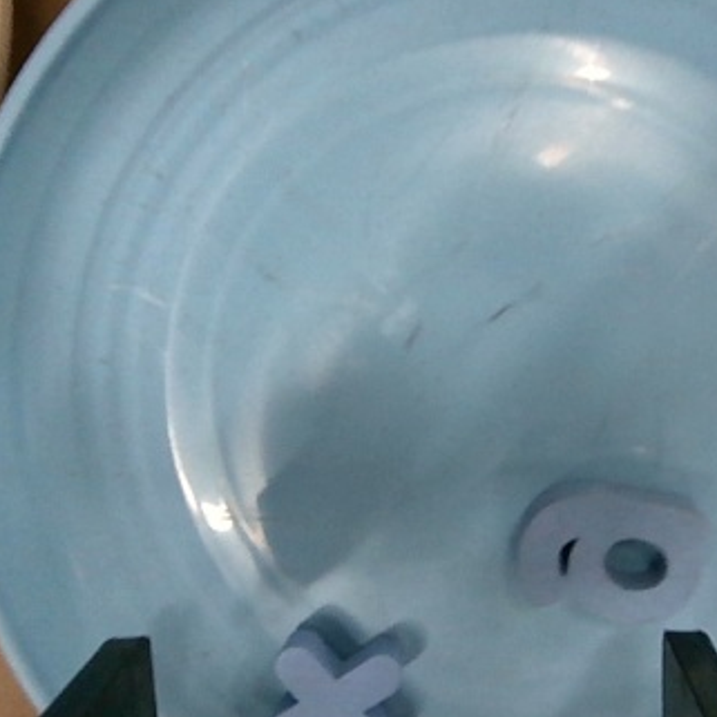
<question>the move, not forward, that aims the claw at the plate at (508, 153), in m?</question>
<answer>Right: 0.019 m, up: 0.093 m</answer>
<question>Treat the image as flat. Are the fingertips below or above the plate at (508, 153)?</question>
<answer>Below</answer>
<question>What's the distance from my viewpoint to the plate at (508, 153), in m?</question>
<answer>About 0.157 m</answer>
